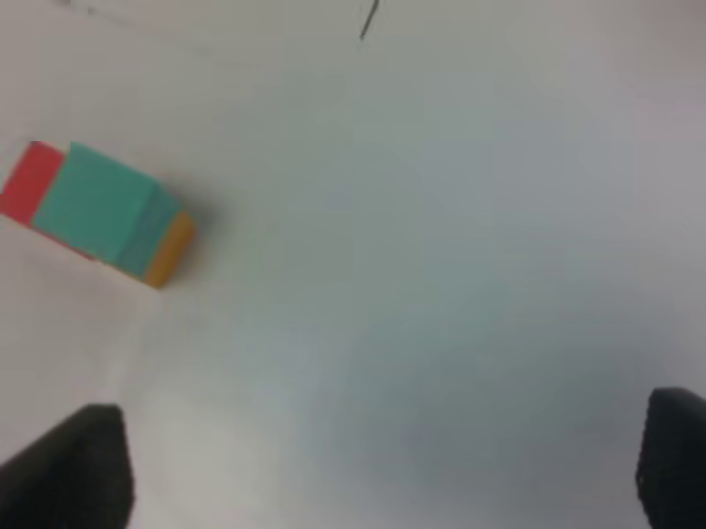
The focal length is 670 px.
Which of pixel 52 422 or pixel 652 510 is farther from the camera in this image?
pixel 52 422

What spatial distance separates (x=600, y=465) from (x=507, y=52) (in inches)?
9.43

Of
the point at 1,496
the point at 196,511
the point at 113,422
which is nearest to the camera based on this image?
the point at 1,496

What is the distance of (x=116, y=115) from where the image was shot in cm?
38.5

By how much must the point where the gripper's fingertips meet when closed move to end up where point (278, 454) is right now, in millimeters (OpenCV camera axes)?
(-42, 67, 224)

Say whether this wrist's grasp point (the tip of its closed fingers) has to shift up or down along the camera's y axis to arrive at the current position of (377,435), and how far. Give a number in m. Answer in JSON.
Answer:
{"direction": "down", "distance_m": 0.059}

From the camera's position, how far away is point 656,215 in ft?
1.260

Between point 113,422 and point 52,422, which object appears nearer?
point 113,422

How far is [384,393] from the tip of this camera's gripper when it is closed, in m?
0.237

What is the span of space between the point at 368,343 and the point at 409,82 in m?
0.156

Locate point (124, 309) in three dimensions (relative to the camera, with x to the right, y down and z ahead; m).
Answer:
(-0.123, 0.023, 0.359)

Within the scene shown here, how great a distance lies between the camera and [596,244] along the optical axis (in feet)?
1.244

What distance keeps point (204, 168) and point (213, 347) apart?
102mm

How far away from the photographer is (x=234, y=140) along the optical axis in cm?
38.4

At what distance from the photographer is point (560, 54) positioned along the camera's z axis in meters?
0.405

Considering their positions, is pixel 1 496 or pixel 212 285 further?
pixel 212 285

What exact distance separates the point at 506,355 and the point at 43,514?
302 millimetres

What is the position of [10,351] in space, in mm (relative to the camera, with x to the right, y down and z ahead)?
(-179, 44, 352)

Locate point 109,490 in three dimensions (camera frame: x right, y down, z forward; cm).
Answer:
(-3.9, 3.6, 10.7)

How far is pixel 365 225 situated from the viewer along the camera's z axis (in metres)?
0.376

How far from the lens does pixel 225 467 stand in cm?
34.2

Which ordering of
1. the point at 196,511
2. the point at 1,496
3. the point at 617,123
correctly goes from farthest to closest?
the point at 617,123 > the point at 196,511 > the point at 1,496

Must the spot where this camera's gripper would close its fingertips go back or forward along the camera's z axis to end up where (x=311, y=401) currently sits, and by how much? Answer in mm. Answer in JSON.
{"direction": "forward", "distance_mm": 231}

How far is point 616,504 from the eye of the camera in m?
0.346

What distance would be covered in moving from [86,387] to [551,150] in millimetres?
286

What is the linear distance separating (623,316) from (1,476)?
34.1 cm

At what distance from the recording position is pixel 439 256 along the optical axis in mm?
373
